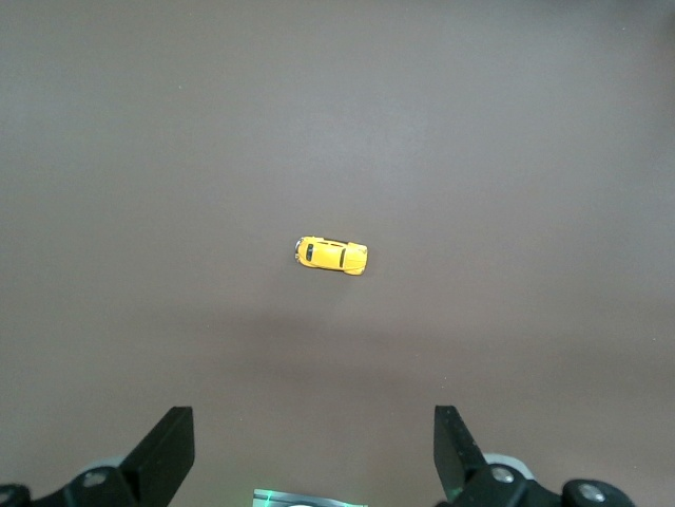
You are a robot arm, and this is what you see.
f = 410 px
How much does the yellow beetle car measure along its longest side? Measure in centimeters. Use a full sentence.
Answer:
The maximum extent of the yellow beetle car is roughly 11.0 cm.
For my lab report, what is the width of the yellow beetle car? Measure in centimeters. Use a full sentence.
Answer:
The breadth of the yellow beetle car is about 4.3 cm.
